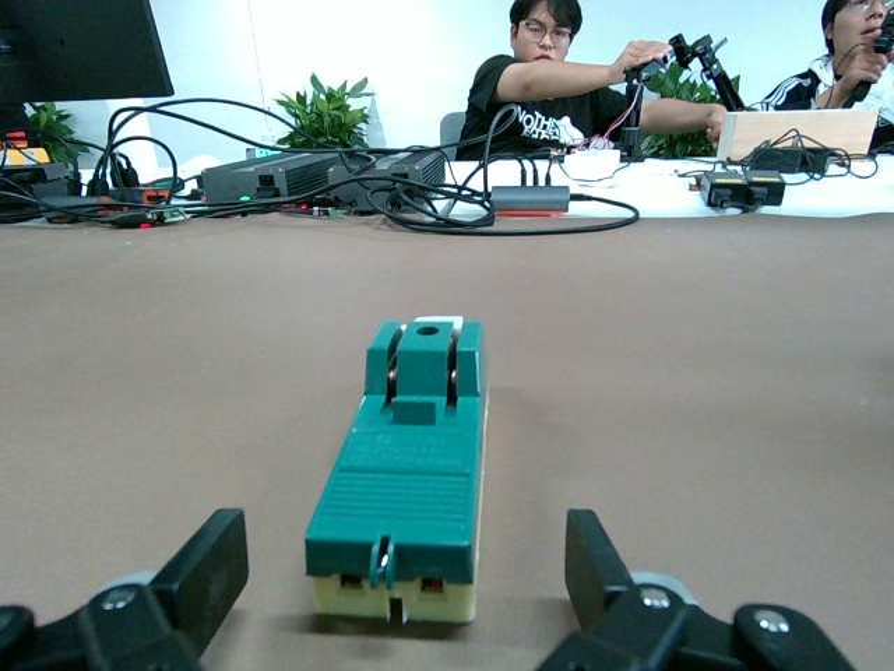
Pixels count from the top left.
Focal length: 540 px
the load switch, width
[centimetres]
4.4
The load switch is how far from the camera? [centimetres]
15.1
